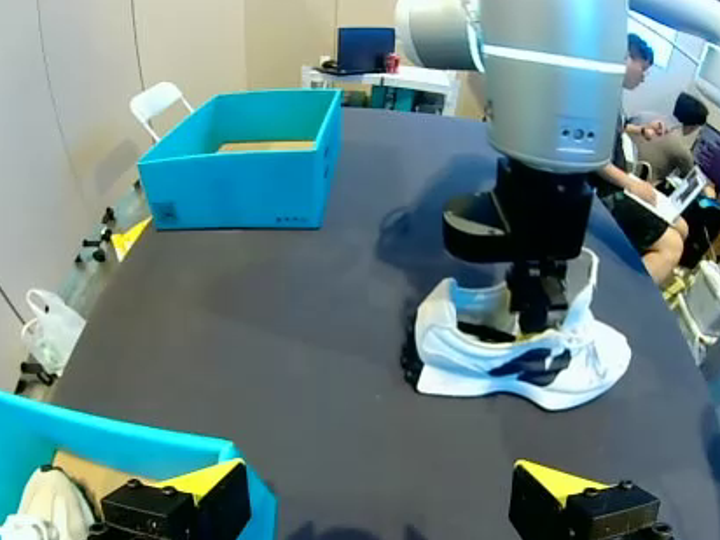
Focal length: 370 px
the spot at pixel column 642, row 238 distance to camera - 119.2 cm
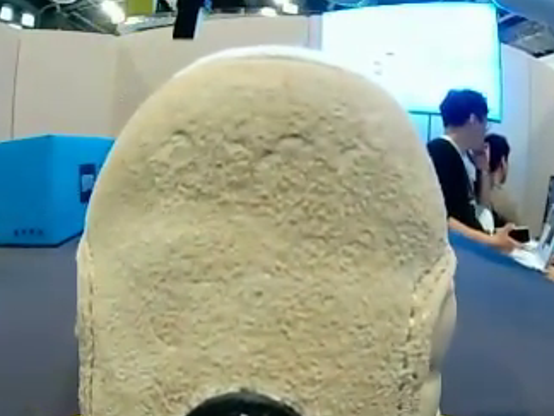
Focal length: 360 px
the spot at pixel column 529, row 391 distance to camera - 14.9 cm
